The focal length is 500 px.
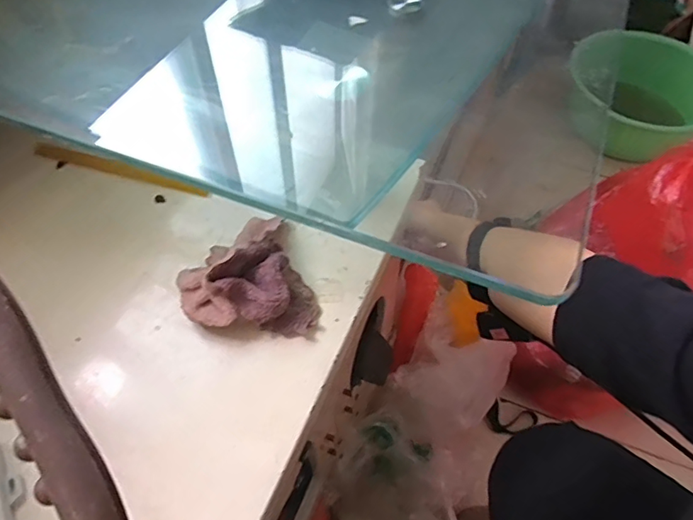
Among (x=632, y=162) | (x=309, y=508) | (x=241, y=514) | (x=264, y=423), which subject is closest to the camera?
(x=241, y=514)

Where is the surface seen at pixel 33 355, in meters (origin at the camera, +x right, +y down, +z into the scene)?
(-0.127, 0.039, 0.203)

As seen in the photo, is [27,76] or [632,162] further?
[632,162]

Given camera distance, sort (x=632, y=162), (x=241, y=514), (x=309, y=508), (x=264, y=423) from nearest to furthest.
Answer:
(x=241, y=514) → (x=264, y=423) → (x=309, y=508) → (x=632, y=162)

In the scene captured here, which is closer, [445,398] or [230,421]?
[230,421]

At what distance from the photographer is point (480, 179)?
1.25 metres

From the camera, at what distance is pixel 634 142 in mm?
1065

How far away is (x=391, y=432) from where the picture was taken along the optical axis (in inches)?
26.58

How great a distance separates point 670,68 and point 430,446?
105.7cm

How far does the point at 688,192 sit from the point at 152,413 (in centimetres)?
60.5

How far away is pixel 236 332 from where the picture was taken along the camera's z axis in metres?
0.39

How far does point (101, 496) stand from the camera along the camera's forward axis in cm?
19.3

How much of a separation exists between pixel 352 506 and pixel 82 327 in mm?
521

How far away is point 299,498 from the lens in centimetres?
62.0

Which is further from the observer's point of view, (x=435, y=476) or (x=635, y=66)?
(x=635, y=66)

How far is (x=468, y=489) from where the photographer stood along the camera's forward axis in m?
0.73

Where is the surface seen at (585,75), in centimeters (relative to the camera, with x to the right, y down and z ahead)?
(58.2, -44.9, 119.3)

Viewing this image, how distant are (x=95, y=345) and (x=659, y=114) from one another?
1.34 metres

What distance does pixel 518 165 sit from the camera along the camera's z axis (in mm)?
1187

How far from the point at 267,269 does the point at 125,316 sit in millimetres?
126

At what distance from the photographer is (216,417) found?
36.2 centimetres

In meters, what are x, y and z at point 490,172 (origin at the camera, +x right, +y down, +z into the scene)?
(0.361, -0.219, 1.238)

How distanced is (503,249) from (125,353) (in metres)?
0.35
